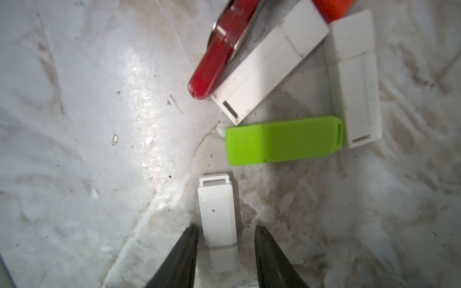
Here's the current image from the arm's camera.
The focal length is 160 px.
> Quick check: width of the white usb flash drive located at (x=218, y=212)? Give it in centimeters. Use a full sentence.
The physical width of the white usb flash drive located at (x=218, y=212) comes out to 1.9 cm.
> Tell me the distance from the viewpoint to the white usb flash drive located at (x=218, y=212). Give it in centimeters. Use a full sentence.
From the viewpoint of this photo, the white usb flash drive located at (x=218, y=212) is 8.9 cm away.
